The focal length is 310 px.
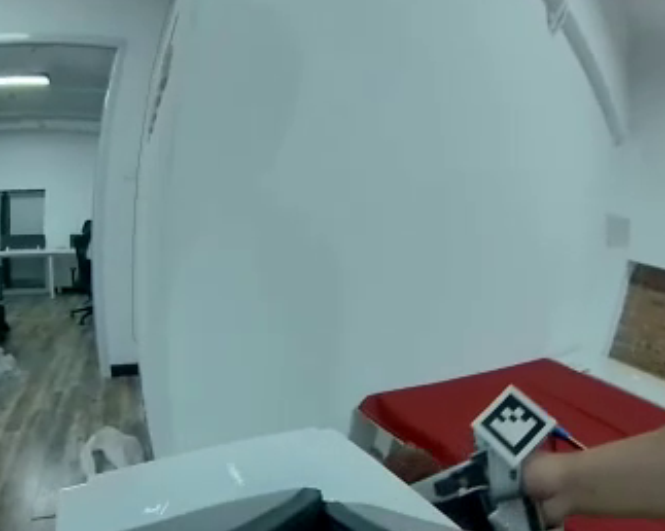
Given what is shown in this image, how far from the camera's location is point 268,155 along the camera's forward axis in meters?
0.45

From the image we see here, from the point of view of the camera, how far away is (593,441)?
527mm

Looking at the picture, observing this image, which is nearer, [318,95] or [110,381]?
[318,95]

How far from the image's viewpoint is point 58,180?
4088 mm

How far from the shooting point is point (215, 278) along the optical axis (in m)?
0.42

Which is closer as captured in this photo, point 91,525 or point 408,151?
point 91,525

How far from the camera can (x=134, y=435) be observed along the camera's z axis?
1.30 m

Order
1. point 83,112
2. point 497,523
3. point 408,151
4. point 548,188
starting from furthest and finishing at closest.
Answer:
1. point 83,112
2. point 548,188
3. point 408,151
4. point 497,523

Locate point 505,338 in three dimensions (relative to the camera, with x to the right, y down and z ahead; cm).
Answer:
(59.9, 22.4, 98.2)

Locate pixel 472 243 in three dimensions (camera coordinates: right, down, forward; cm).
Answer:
(35.2, -6.6, 77.8)

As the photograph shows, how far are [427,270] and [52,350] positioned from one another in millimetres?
3123

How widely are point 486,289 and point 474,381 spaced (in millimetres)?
273

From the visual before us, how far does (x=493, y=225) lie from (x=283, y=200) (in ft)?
2.01

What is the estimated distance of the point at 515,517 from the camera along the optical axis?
0.752ft

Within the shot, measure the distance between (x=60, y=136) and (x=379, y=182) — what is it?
5862 mm

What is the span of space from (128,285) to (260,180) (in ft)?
6.40

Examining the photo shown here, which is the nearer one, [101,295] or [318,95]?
[318,95]

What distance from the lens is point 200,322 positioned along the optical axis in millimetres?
417

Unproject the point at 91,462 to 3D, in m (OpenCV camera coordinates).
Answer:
(-1.094, 0.807, 0.973)

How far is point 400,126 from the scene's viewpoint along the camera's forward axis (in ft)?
1.94

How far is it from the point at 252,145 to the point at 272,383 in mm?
374

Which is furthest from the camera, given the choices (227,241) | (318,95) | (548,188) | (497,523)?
(548,188)

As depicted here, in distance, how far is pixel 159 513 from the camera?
0.15 meters
